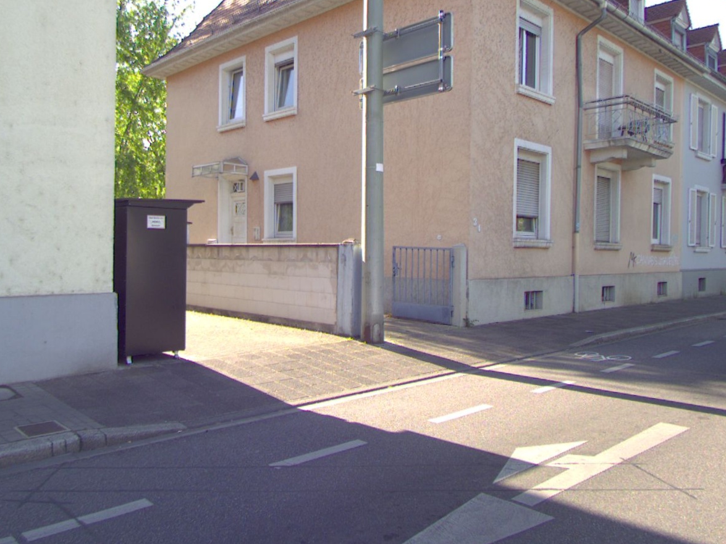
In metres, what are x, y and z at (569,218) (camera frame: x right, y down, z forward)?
(4.89, -1.26, 15.77)

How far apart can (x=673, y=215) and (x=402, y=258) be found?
12.0m

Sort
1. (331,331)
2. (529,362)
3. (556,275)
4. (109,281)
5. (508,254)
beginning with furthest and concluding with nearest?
(556,275), (508,254), (331,331), (529,362), (109,281)

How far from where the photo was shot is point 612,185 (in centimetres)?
1819

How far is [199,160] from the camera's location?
18752 millimetres

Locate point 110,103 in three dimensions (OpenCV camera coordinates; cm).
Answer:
(-293, -190, 675)

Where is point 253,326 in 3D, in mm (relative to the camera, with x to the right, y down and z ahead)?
(-1911, 908, 10489)

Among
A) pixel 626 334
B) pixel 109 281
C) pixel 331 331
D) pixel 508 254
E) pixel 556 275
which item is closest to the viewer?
pixel 109 281

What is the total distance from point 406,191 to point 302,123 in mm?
3785

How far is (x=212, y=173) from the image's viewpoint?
1821cm

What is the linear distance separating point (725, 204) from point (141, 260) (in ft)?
81.0

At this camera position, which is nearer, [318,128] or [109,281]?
[109,281]

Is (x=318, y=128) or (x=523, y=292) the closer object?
(x=523, y=292)

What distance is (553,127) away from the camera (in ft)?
49.4

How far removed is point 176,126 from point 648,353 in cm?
1519

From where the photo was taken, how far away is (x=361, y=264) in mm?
10069

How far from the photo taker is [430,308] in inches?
503

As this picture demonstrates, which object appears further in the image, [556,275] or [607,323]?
[556,275]

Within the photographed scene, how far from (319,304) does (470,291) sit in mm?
3499

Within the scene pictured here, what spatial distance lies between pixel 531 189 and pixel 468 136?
2916mm

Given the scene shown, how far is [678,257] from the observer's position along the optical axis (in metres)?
21.8

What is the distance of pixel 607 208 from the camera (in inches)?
708

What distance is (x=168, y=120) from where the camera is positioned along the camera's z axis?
2000 cm
